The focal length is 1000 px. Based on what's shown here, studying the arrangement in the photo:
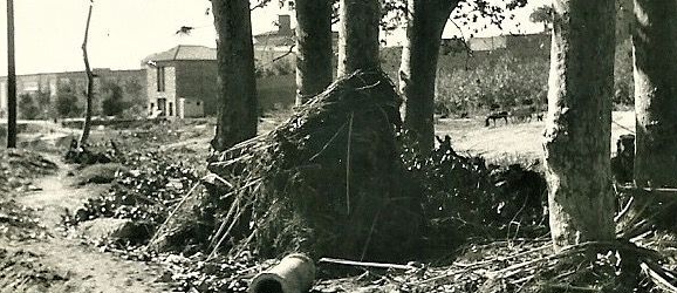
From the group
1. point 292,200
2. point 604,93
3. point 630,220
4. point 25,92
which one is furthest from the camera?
point 25,92

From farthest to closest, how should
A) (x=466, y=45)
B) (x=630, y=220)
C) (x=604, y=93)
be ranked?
(x=466, y=45) > (x=630, y=220) > (x=604, y=93)

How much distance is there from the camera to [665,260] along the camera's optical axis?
820cm

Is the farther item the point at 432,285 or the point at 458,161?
the point at 458,161

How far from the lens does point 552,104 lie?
829 cm

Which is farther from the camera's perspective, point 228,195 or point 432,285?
point 228,195

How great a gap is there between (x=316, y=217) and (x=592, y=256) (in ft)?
12.9

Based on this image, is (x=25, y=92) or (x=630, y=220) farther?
(x=25, y=92)

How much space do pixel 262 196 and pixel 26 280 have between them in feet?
10.2

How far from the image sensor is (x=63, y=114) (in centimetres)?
5420

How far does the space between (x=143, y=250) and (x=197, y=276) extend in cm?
226

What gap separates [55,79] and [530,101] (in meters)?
35.9

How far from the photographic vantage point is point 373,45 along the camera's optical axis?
493 inches

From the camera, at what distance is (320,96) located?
11.7 metres

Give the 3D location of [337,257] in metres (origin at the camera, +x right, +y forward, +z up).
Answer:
(-0.01, 10.94, -1.21)

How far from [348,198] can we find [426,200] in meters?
1.13

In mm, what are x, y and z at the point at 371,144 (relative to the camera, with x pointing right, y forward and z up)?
(383, 11524, 20)

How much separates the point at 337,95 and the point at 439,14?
6.14 meters

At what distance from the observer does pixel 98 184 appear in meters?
22.4

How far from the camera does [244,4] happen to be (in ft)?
46.0

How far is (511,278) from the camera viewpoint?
815 cm

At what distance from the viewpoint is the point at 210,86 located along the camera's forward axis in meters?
52.4

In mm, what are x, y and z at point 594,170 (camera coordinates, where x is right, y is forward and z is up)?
(2066, 8174, -193)
